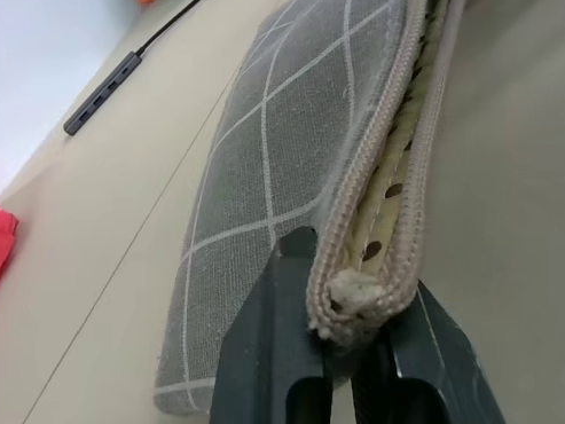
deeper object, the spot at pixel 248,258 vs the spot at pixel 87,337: spot at pixel 87,337
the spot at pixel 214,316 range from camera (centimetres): 13.8
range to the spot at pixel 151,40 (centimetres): 62.6
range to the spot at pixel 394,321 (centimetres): 6.2
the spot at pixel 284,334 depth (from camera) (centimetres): 5.9
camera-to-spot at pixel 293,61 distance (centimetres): 14.6
